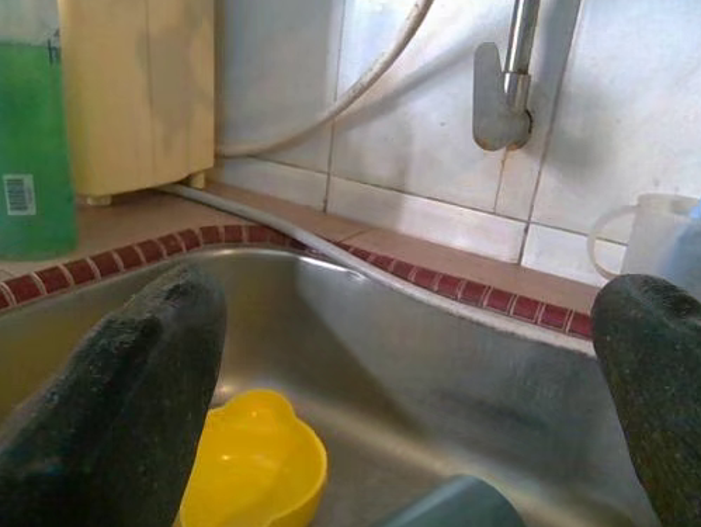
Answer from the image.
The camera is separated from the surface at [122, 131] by 45.1 centimetres.
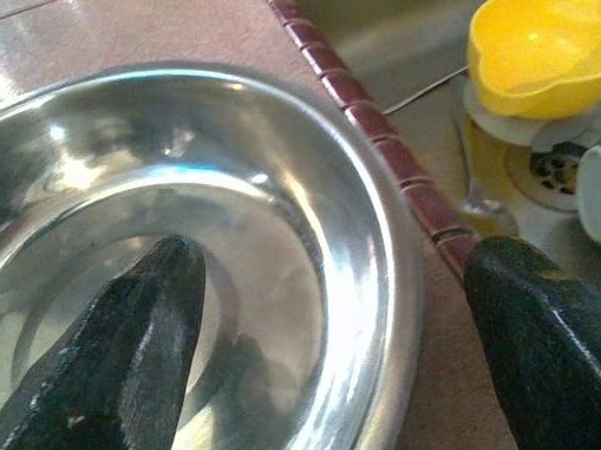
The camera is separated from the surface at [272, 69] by 19.0 centimetres.
